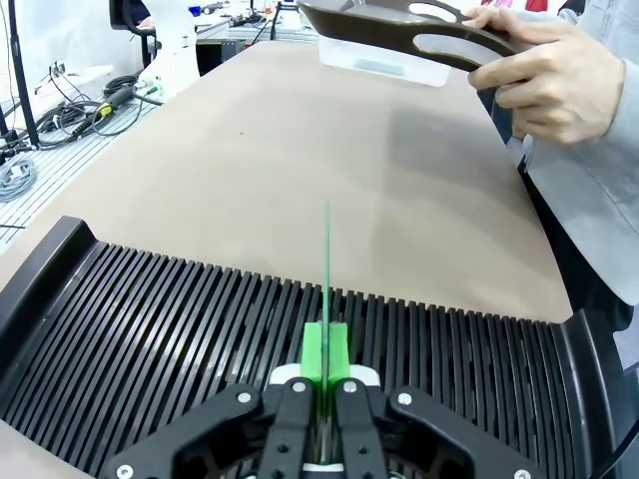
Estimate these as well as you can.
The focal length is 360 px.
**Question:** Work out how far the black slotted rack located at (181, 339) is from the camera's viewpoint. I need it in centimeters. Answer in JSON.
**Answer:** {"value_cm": 22.5}

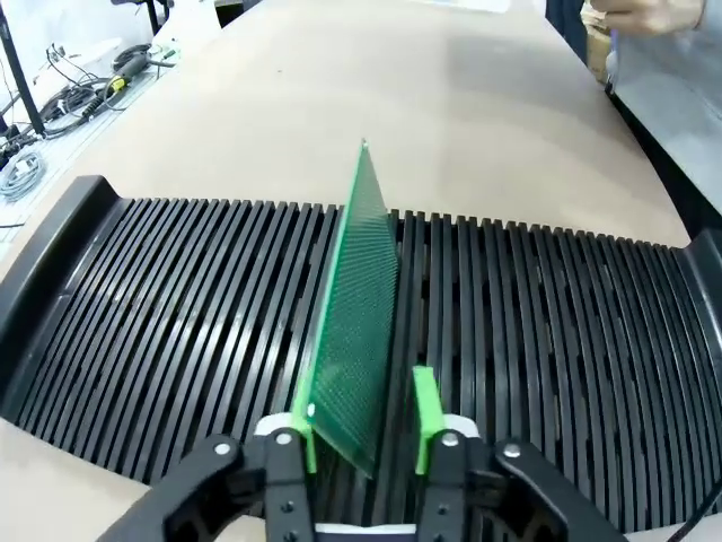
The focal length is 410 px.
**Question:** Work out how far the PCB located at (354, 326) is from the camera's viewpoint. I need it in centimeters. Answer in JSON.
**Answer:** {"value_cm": 14.5}

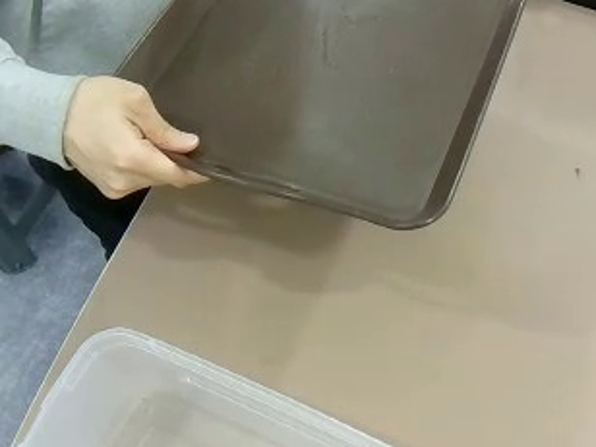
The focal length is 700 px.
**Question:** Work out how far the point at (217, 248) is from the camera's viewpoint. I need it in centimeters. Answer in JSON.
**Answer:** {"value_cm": 66.5}

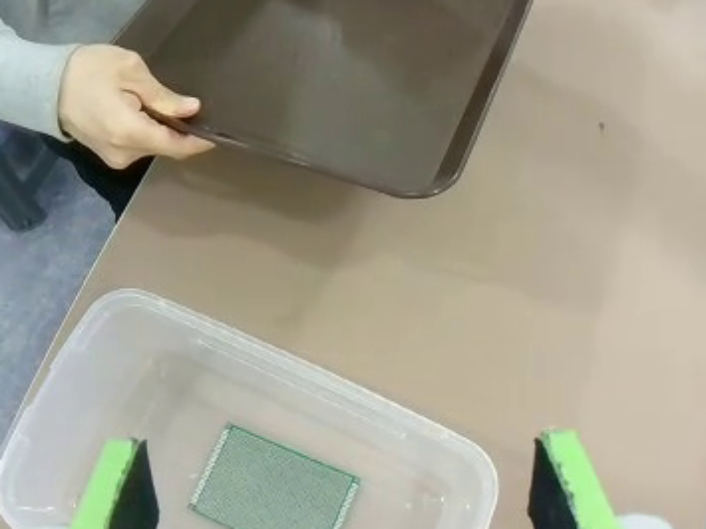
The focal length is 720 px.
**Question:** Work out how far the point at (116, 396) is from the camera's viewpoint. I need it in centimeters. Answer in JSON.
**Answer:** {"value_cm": 57.2}

